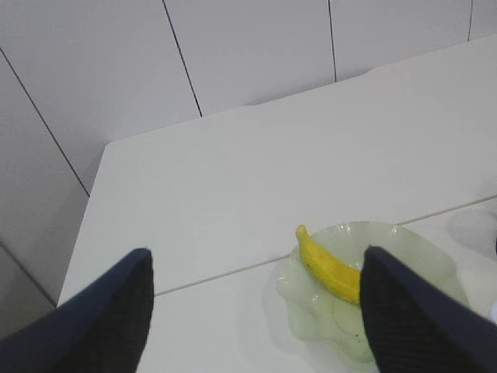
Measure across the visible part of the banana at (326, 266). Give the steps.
Physical span ≈ 3.8 cm
Endpoints: (317, 279), (334, 257)
Span in the image = √((334 − 317)² + (279 − 257)²) = 28 px
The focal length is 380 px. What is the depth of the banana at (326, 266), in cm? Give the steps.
Depth = focal length × physical span / span in the image = 380 × 3.8 / 28 = 51.6 cm
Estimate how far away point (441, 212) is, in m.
0.610
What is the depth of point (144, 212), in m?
0.794
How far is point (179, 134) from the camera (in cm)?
104.9
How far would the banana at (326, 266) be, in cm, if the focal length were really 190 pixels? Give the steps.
Depth = focal length × physical span / span in the image = 190 × 3.8 / 28 = 25.8 cm
